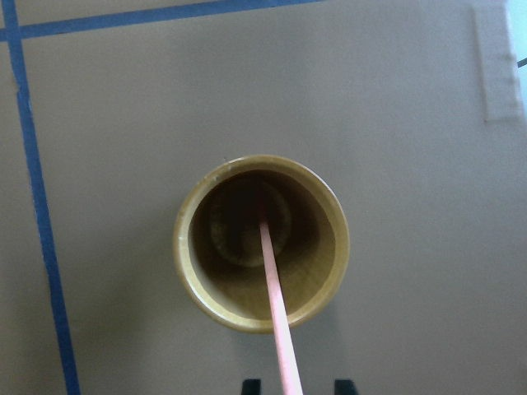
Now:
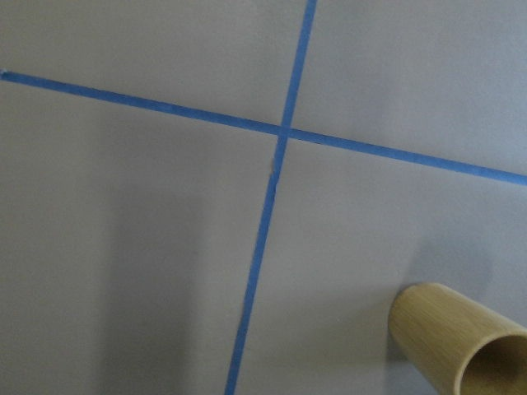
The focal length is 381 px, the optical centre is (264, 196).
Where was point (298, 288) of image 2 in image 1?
[108, 221]
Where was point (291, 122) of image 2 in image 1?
[17, 19]
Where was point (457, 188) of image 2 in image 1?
[257, 27]
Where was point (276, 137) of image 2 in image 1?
[5, 43]
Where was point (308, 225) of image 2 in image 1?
[89, 140]
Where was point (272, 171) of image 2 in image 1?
[17, 88]
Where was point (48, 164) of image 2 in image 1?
out of view
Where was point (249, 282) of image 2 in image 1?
[41, 238]
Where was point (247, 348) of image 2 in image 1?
[72, 320]
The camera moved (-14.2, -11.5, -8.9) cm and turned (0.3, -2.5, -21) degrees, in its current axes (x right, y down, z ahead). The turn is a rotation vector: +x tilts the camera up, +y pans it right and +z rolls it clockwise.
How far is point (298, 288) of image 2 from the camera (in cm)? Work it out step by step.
In image 1: (108, 221)
Lens distortion: small
With the camera's turn undone = (108, 221) rotated by (-0.3, 2.5, 21) degrees = (128, 169)
Parallax in x = 128 − 298 = -170 px
Pixels from centre = 128 − 264 = -136 px
Depth = (focal length × move right − pixels from centre × move ahead) ÷ parallax = (381 × (-14.2) − (-136) × (-8.9)) ÷ (-170) = (-5410.2 − 1210.4) ÷ (-170) = -6620.6 ÷ (-170) = 38.9 cm
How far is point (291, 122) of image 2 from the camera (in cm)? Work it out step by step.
In image 1: (17, 19)
Lens distortion: small
With the camera's turn undone = (17, 19) rotated by (-0.3, 2.5, 21) degrees = (117, -46)
Parallax in x = 117 − 291 = -174 px
Pixels from centre = 117 − 264 = -147 px
Depth = (focal length × move right − pixels from centre × move ahead) ÷ parallax = (381 × (-14.2) − (-147) × (-8.9)) ÷ (-174) = (-5410.2 − 1308.3) ÷ (-174) = -6718.5 ÷ (-174) = 38.6 cm
